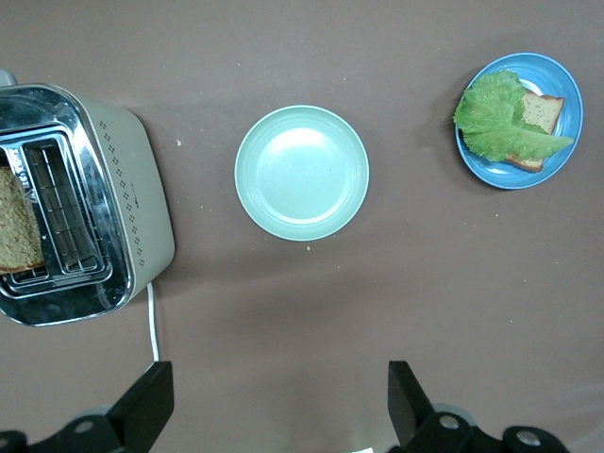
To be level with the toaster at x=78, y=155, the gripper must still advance 213 millimeters.
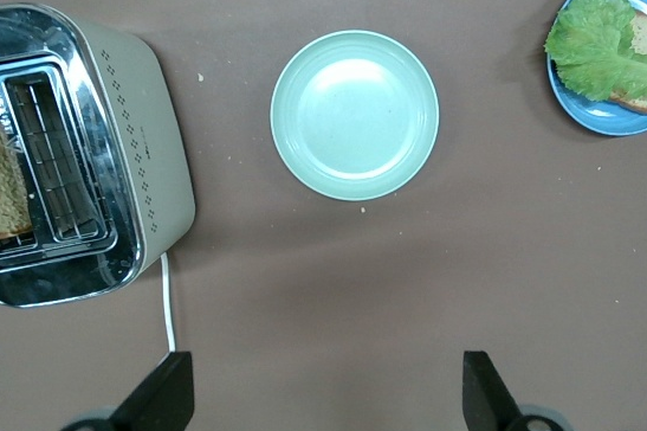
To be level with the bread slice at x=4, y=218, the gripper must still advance 215 millimeters.
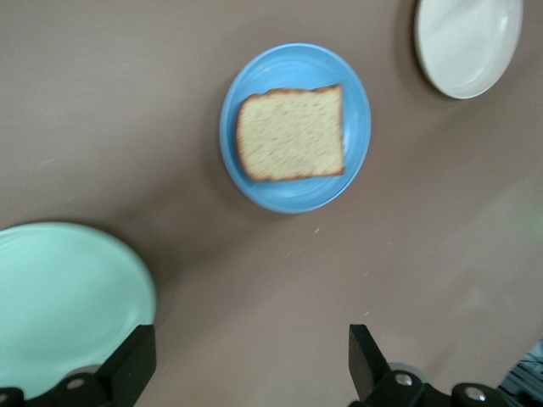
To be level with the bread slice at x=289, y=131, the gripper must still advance 245 millimeters.
